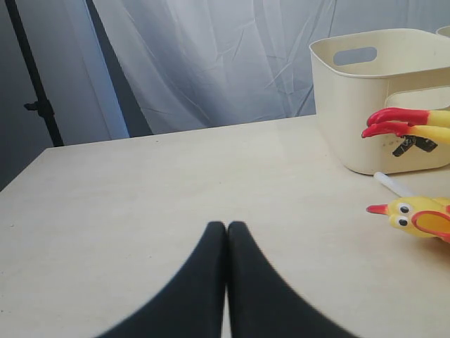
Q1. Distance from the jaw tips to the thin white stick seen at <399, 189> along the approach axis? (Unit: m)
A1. roughly 0.291 m

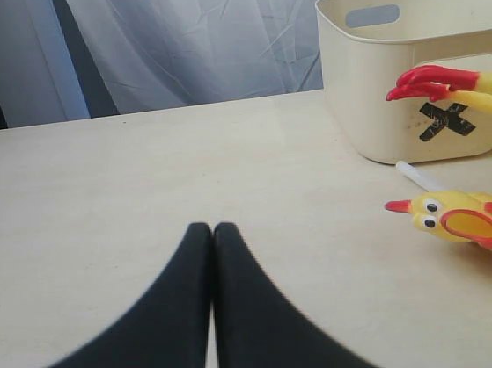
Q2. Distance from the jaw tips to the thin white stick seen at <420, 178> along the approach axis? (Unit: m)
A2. roughly 0.299 m

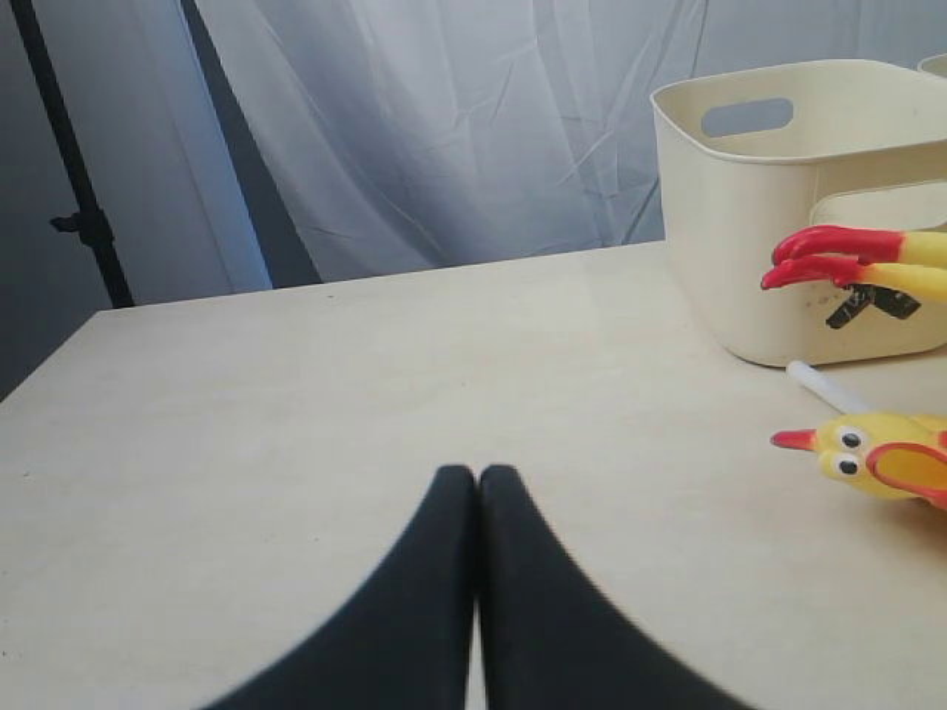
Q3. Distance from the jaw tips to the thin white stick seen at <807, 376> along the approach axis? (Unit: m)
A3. roughly 0.313 m

